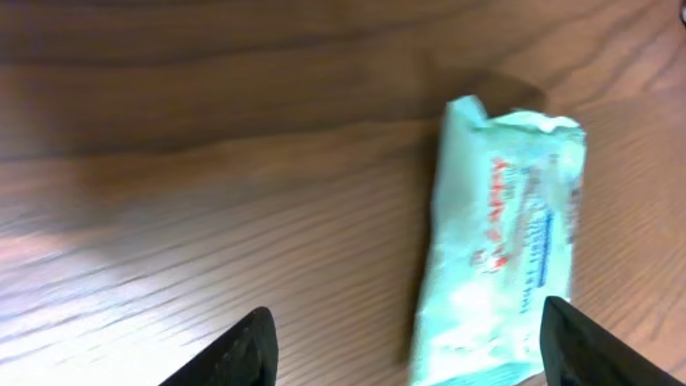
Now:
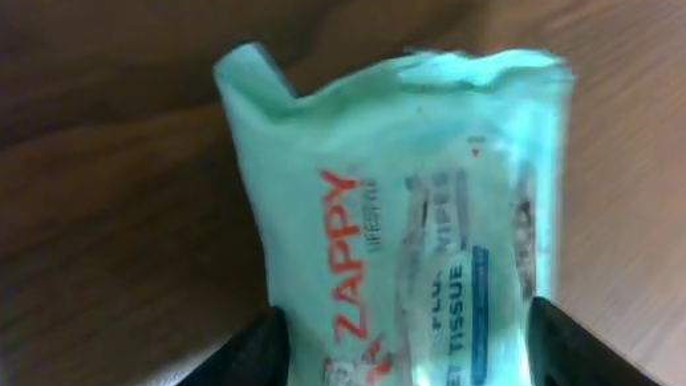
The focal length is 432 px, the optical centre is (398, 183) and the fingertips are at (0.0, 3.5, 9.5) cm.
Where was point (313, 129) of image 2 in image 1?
[488, 138]
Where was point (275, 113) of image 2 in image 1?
[472, 128]
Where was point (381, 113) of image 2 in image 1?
[515, 136]
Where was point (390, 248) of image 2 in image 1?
[515, 200]
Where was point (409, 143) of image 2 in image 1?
[527, 152]
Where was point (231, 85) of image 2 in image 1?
[457, 112]
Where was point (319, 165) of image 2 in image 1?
[490, 154]
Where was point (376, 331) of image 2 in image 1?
[502, 240]
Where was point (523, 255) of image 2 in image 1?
[570, 218]
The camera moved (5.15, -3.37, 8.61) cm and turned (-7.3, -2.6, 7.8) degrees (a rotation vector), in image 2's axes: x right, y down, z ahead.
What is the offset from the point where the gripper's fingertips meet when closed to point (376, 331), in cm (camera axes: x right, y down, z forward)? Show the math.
In image 1: (502, 240)
Lens distortion: small
Corrected for the turn = (502, 240) rotated by (7.3, 2.6, -7.8) degrees = (525, 169)
Shift in y = 169 - 331 = -162 px
Pixels from centre = 169 - 183 = -14 px
Depth = (focal length * move down - pixels from centre * move ahead) / shift = (432 * (-3.37) - (-14) * 8.61) / (-162) = (-1455.84 - (-120.54)) / (-162) = -1335.3 / (-162) = 8.2 cm
Right of the camera = (x - centre x) * depth / focal length = (376 - 398) * 8.2 / 432 = -0.4 cm
Down from the camera = (y - centre y) * depth / focal length = (331 - 183) * 8.2 / 432 = 2.8 cm
From the fingertips = (right, down, depth) - fingertips = (-0.4, 2.8, 8.2) - (0.0, 3.5, 9.5) = (-0.4, -0.7, -1.3) cm
If I closed now, would that point be between the fingertips? maybe
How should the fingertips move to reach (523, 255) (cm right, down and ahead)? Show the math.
In image 1: (570, 218)
Lens distortion: small
Corrected for the turn = (570, 218) rotated by (7.3, 2.6, -7.8) degrees = (593, 138)
Shift in y = 138 - 255 = -117 px
Pixels from centre = 138 - 183 = -45 px
Depth = (focal length * move down - pixels from centre * move ahead) / shift = (432 * (-3.37) - (-45) * 8.61) / (-117) = (-1455.84 - (-387.45)) / (-117) = -1068.39 / (-117) = 9.1 cm
Right of the camera = (x - centre x) * depth / focal length = (523 - 398) * 9.1 / 432 = 2.6 cm
Down from the camera = (y - centre y) * depth / focal length = (255 - 183) * 9.1 / 432 = 1.5 cm
From the fingertips = (right, down, depth) - fingertips = (2.6, 1.5, 9.1) - (0.0, 3.5, 9.5) = (2.6, -2.0, -0.4) cm
If I closed now, would that point be between the fingertips? no
